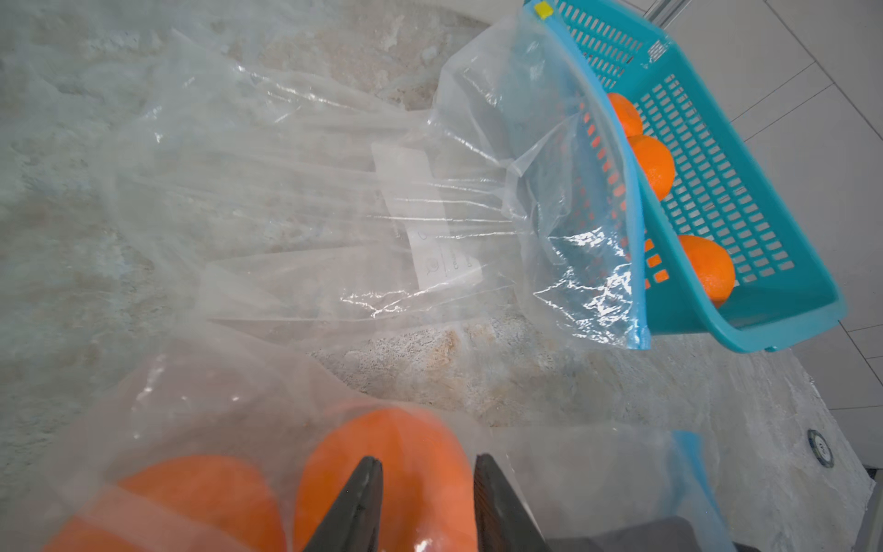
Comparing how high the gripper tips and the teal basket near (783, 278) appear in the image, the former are lower.
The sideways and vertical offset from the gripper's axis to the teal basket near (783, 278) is 35 cm to the right and 4 cm down.
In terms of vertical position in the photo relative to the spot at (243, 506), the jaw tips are further up.
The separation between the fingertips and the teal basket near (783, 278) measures 41 cm.
